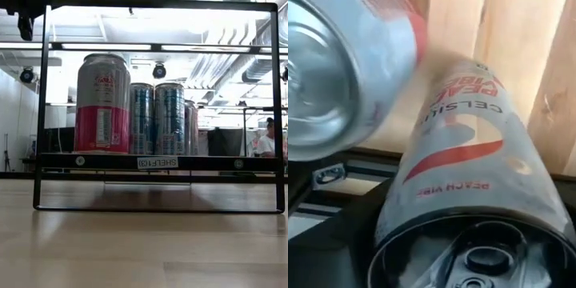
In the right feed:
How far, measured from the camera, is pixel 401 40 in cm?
10.6

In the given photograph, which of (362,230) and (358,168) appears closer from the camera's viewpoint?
(362,230)

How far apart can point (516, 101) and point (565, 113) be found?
42 mm

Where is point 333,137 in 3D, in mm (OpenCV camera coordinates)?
(-34, -2, 92)

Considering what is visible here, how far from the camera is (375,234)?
71 mm

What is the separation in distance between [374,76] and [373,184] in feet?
0.560

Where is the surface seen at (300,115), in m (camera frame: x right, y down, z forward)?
(-0.043, -0.009, 0.087)

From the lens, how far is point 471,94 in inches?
4.43

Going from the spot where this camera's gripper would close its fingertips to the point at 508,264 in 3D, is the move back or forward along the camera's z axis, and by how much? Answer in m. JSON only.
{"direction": "back", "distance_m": 0.044}

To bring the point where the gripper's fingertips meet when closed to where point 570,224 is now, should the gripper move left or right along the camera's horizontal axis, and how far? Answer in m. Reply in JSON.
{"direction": "right", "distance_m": 0.019}

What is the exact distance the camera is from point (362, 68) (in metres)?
0.081

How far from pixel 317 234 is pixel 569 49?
18.9 centimetres

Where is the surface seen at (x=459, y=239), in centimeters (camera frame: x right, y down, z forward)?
(0.7, 2.4, 6.4)

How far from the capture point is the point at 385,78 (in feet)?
0.300

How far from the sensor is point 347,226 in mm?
66

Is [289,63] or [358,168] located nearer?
[289,63]

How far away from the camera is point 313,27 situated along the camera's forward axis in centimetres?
7.4

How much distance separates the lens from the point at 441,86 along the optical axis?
0.135m

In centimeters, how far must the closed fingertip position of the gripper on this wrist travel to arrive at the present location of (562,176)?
15.3

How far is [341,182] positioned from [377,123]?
16.8 cm

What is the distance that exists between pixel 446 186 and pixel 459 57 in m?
0.141

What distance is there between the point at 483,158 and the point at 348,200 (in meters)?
0.210

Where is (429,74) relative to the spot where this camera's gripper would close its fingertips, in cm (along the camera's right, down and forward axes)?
(-1.9, -7.0, 8.6)

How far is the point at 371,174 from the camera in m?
0.228

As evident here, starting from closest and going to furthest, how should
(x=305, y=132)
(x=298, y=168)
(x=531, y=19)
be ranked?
(x=305, y=132) < (x=531, y=19) < (x=298, y=168)

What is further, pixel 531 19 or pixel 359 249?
pixel 531 19

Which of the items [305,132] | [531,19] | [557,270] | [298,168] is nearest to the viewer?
[557,270]
